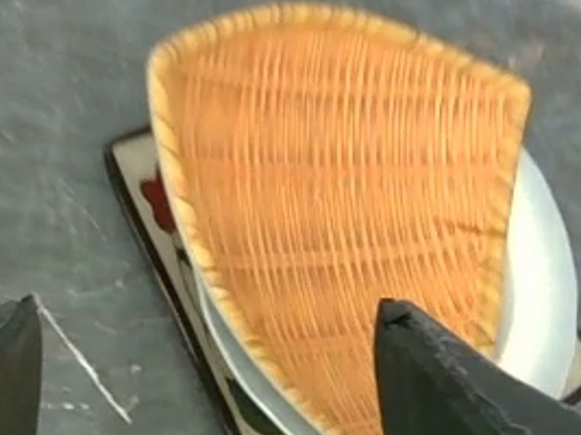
Measured point to point, the surface at <571, 394> and the surface at <199, 66> are 270 millimeters apart.
The estimated depth of the surface at <29, 333> from the camera is 132 millimeters.
Looking through the camera, the surface at <166, 399> is about 419 millimeters away.
The estimated depth of the surface at <571, 394> from the camera is 500 millimeters.
The distance from the camera to the surface at <297, 253> is 420 millimeters.
The surface at <62, 333> sits 406 millimeters from the camera.
